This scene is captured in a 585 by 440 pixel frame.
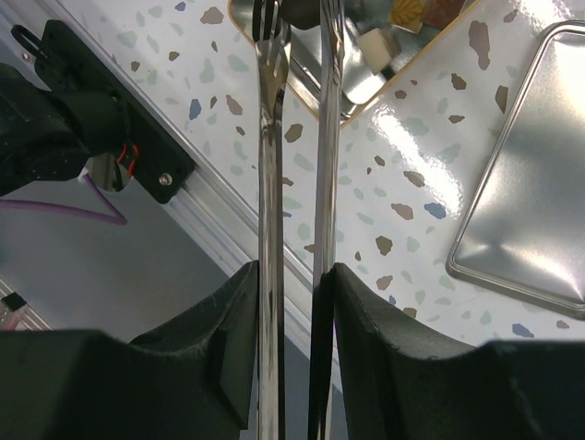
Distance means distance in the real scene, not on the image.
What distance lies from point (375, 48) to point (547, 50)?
0.351 ft

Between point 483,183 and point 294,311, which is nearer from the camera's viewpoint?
point 483,183

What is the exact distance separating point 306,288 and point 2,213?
49.6 centimetres

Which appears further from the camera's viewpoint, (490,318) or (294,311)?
(294,311)

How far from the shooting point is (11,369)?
32 millimetres

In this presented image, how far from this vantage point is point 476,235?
0.290 meters

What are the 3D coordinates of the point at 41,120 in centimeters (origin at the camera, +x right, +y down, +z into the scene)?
(-18.5, -7.3, 27.0)

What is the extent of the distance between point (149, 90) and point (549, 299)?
15.89 inches

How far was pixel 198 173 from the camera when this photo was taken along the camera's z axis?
375 millimetres

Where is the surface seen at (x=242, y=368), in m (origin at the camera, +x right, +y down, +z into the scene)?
(-0.013, 0.039, 0.095)

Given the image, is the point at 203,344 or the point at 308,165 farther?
the point at 308,165

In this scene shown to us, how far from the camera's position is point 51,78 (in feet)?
1.257

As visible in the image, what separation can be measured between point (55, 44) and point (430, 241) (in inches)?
15.98

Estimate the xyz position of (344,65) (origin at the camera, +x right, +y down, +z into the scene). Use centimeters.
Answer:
(3.9, -11.7, 27.4)

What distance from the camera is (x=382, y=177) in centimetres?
30.2

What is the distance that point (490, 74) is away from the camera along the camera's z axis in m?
0.241

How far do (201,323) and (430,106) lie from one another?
244 mm

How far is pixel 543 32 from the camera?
0.726 feet

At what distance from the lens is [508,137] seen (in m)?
0.252

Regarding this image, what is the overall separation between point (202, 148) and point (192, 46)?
0.299ft

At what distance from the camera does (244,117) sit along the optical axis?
1.082ft

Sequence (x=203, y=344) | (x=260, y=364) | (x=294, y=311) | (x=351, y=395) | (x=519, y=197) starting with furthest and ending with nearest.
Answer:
(x=294, y=311) → (x=519, y=197) → (x=260, y=364) → (x=351, y=395) → (x=203, y=344)

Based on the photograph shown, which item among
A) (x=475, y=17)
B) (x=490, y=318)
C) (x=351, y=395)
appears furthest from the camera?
(x=490, y=318)
